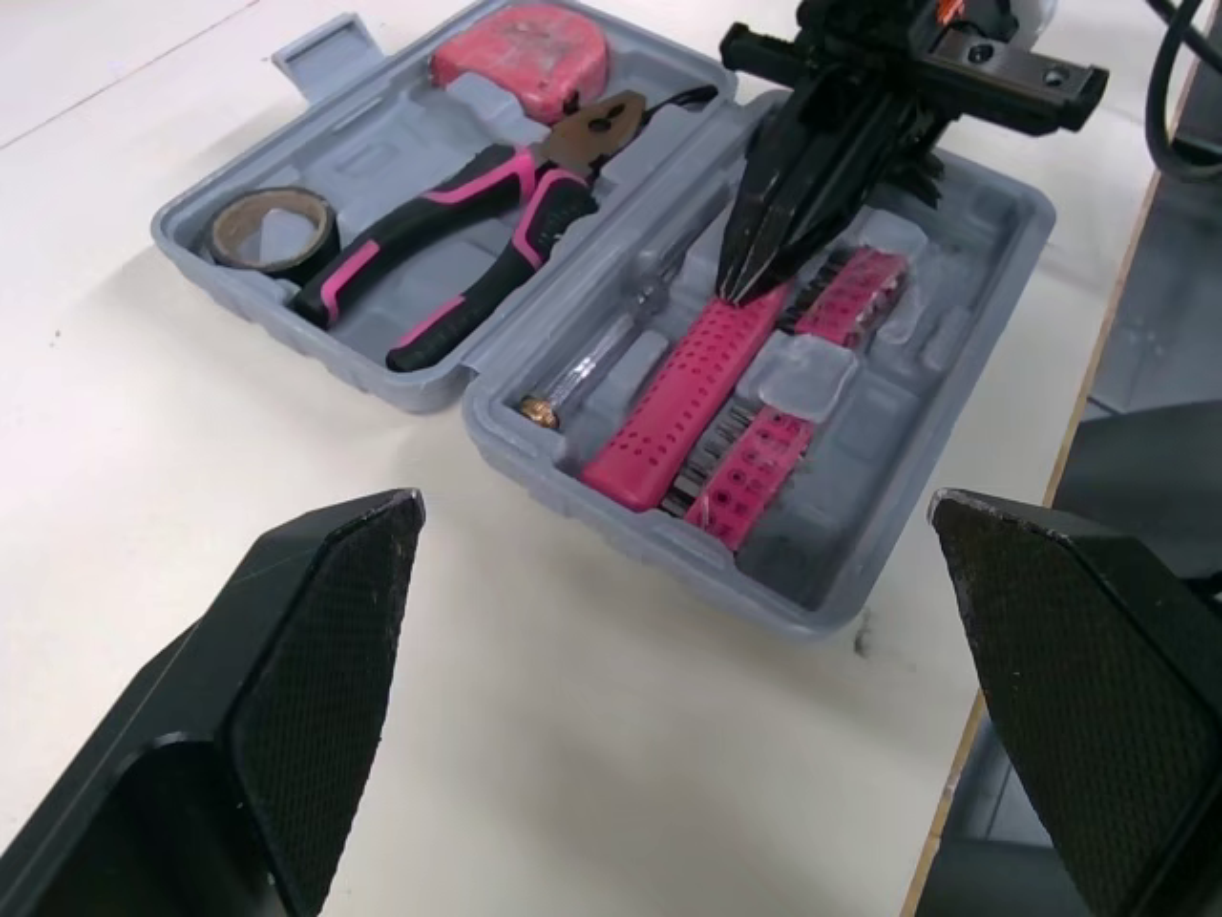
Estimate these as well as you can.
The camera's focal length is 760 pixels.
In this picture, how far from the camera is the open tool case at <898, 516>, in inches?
About 7.9 in
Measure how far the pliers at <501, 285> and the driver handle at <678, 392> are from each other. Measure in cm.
About 6.9 cm
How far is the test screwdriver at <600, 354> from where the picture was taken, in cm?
About 23.2 cm
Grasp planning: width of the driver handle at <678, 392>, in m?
About 0.021 m
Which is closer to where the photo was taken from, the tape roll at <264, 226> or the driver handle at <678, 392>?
The driver handle
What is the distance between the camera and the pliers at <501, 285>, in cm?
About 24.1 cm
